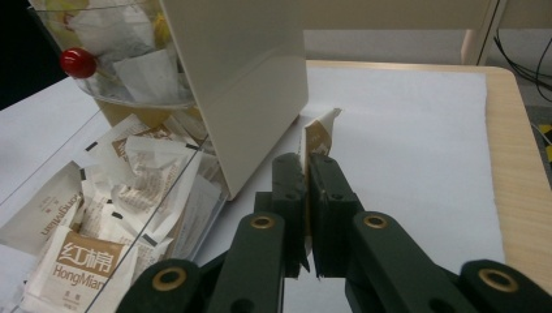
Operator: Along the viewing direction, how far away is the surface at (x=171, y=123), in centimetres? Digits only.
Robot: 23.6
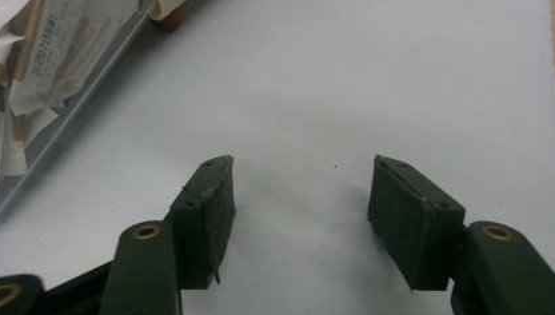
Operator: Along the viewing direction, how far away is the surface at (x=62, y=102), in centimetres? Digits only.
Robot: 10.9
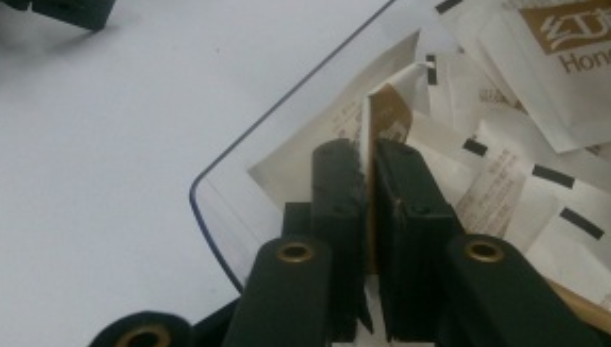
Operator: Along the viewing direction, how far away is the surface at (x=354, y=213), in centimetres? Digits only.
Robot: 7.9
